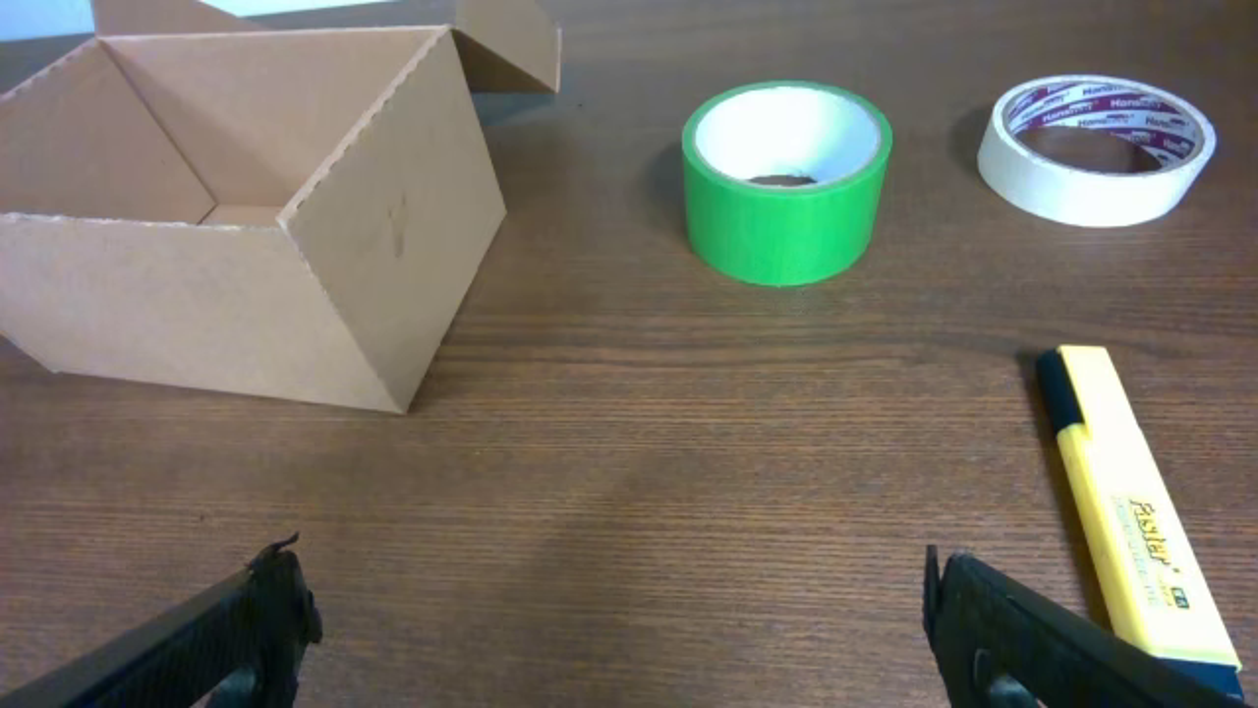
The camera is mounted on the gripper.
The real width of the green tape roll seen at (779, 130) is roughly 8 cm.
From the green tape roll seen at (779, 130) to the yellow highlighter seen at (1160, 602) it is 24 cm.
